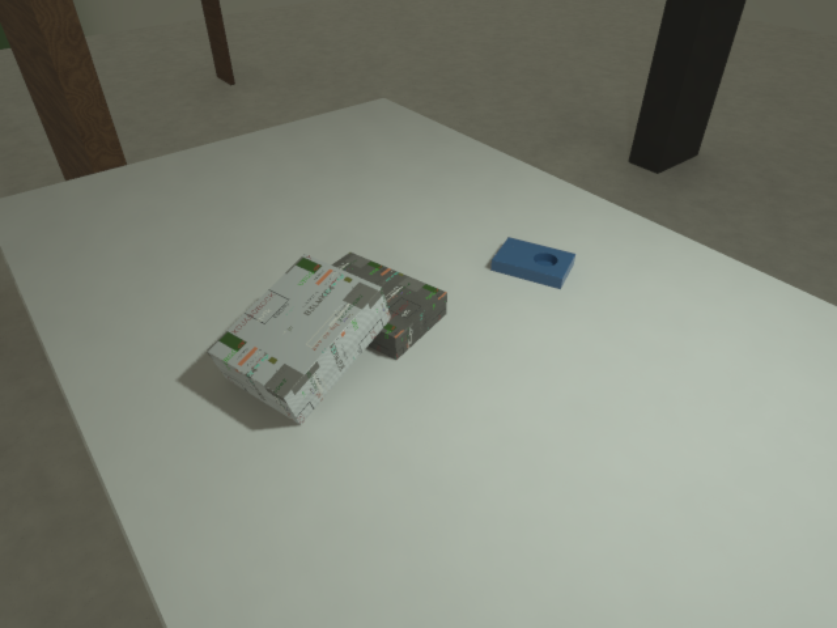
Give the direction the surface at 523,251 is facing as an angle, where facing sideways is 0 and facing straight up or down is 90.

90 degrees

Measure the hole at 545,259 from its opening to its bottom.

10 mm

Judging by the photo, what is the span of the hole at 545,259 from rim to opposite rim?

25 mm

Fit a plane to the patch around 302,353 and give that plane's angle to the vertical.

76 degrees

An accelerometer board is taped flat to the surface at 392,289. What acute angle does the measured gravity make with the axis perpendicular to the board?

0 degrees

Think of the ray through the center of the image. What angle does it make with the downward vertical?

51 degrees

